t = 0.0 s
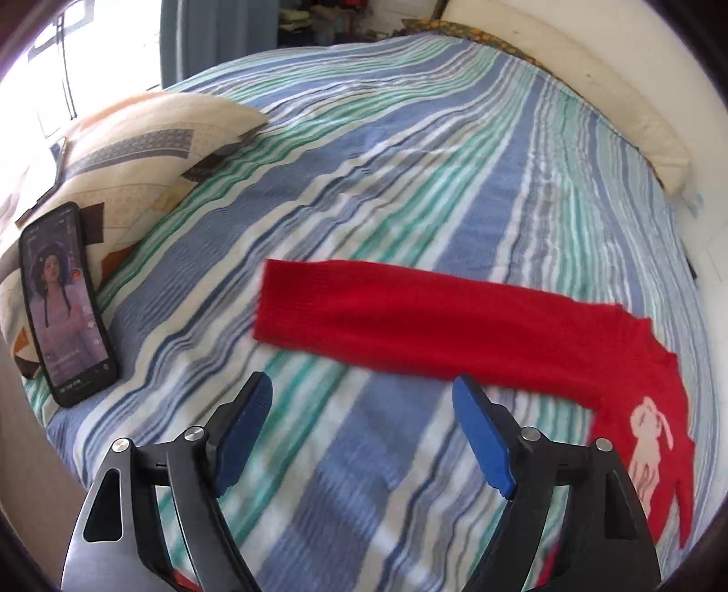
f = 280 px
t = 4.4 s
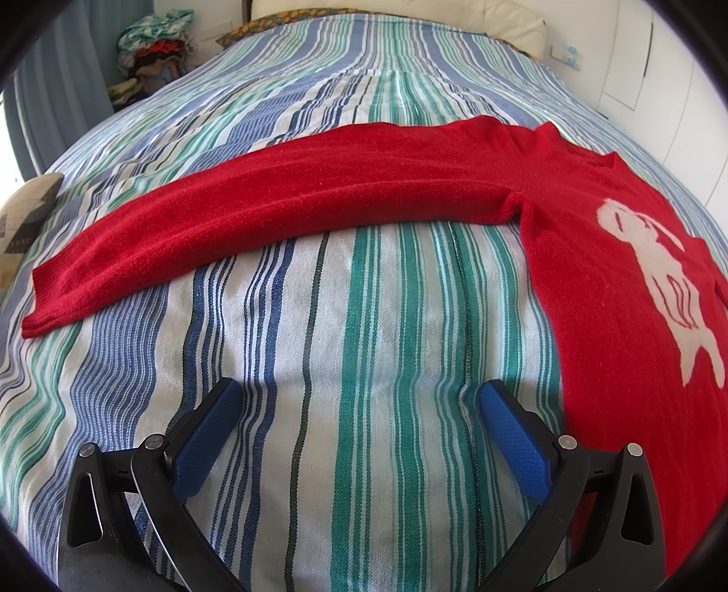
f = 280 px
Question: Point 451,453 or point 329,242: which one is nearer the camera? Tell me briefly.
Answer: Point 451,453 is closest.

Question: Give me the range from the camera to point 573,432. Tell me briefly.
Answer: Close to 7.4 cm.

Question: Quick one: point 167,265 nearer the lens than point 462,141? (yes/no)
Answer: Yes.

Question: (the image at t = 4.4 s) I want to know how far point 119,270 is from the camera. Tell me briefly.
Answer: That's 10.4 cm.

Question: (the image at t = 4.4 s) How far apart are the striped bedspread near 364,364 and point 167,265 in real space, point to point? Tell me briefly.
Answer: Looks like 10.1 cm.

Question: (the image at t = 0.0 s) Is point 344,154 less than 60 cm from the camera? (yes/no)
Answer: Yes.

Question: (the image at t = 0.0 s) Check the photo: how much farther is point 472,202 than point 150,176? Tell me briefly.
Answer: 12.3 cm behind.

